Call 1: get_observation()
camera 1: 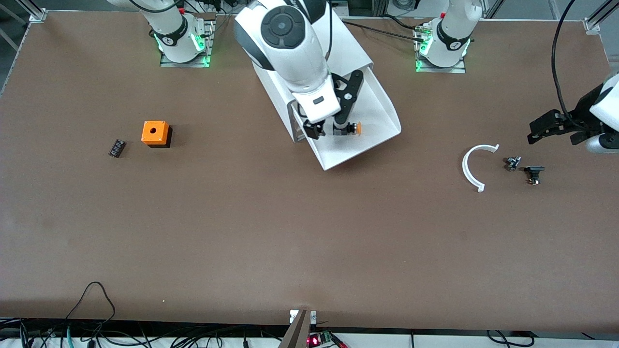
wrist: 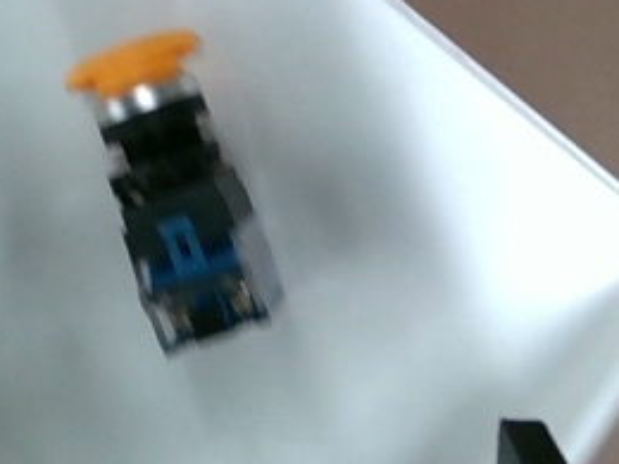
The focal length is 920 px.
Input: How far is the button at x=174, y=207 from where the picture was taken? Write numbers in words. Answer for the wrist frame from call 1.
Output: twenty-four centimetres
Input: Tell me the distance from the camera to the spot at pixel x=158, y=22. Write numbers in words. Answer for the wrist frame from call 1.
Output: twenty-seven centimetres
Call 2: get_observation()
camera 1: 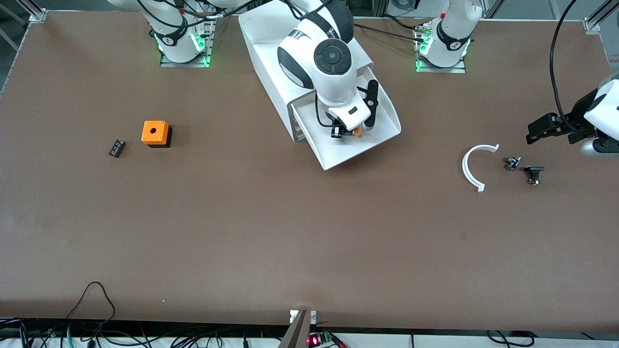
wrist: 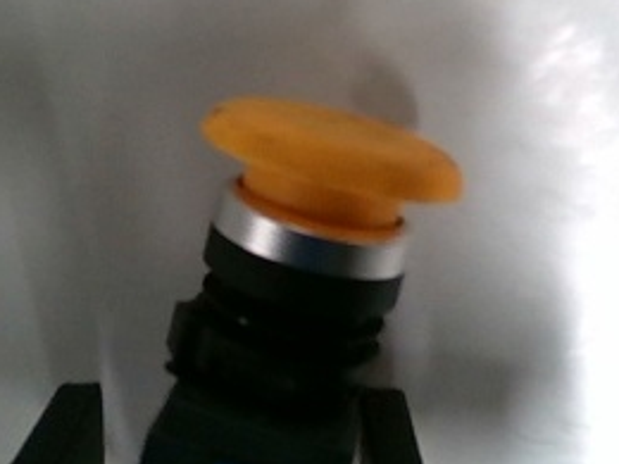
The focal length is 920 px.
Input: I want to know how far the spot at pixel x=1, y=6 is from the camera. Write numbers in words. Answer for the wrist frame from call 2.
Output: sixteen centimetres
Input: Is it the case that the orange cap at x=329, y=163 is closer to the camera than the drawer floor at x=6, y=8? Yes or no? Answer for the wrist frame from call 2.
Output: yes
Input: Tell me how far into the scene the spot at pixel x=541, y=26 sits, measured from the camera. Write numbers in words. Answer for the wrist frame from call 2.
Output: fifteen centimetres
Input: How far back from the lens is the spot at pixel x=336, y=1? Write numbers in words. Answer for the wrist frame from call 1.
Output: twenty-six centimetres
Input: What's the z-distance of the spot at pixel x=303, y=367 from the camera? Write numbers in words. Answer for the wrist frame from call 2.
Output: fourteen centimetres
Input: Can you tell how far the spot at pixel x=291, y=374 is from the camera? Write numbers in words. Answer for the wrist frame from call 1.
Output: twenty-seven centimetres
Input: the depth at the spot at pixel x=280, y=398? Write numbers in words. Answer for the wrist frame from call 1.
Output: twenty-eight centimetres
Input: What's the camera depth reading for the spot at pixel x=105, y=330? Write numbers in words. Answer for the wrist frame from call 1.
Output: twenty-eight centimetres
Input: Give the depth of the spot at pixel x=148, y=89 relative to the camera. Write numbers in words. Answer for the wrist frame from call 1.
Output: twenty-four centimetres
